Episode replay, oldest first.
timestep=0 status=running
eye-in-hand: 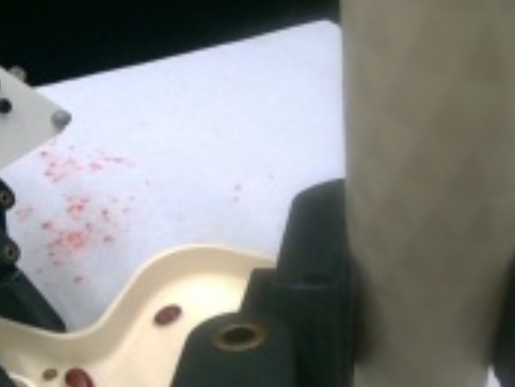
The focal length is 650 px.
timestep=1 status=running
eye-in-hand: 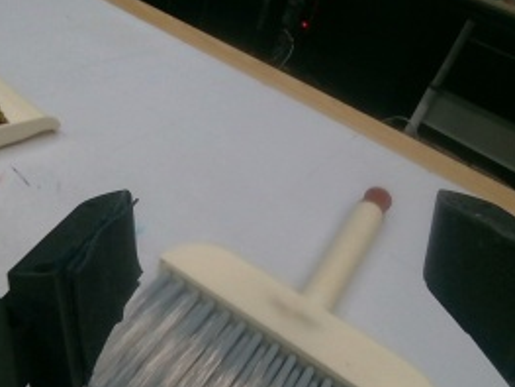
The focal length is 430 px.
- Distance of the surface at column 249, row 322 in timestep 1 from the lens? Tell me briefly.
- About 0.21m from the camera.
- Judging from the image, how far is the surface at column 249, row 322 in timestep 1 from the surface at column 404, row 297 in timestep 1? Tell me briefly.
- Roughly 0.12m.
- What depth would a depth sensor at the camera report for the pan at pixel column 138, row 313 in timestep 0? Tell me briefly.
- The depth is 0.31m.
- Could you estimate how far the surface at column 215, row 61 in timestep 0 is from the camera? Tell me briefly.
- Somewhere near 0.55m.
